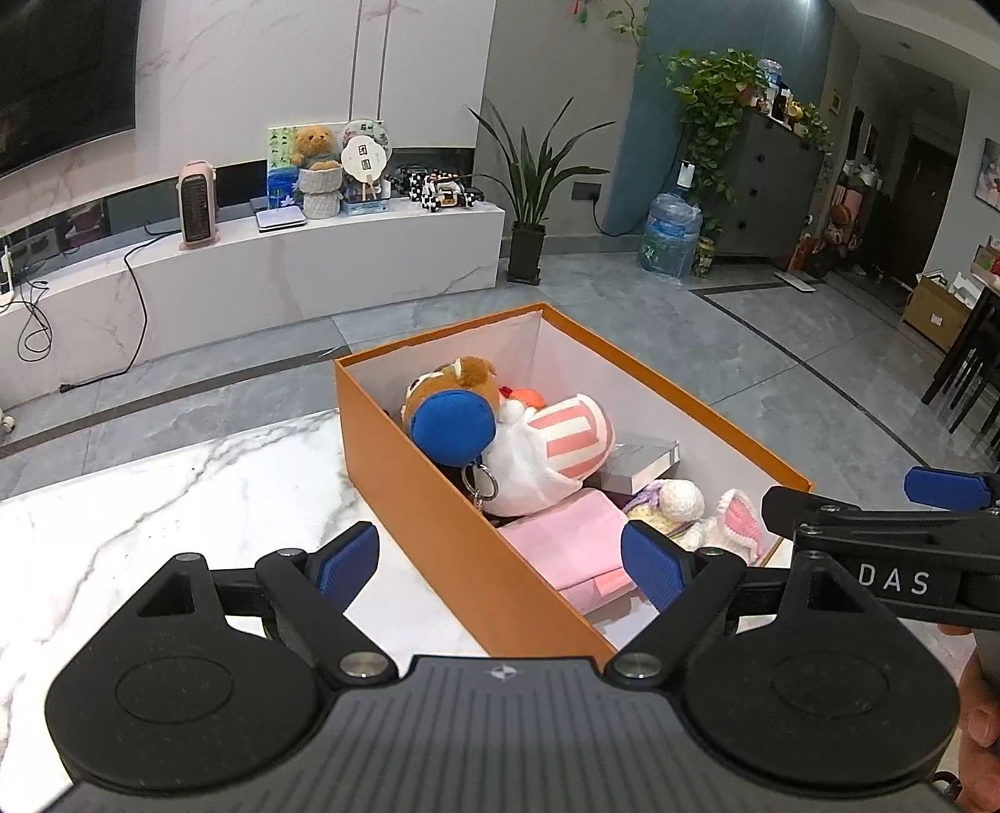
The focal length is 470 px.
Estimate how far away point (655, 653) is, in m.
0.063
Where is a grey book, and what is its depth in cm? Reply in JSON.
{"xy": [644, 459], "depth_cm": 34.1}
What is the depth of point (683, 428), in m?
0.358
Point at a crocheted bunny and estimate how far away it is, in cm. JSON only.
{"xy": [681, 501], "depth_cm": 29.8}
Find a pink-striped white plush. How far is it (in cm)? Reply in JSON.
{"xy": [550, 451], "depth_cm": 29.7}
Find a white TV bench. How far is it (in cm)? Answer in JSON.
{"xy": [300, 263], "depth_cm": 121.6}
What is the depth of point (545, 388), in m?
0.468
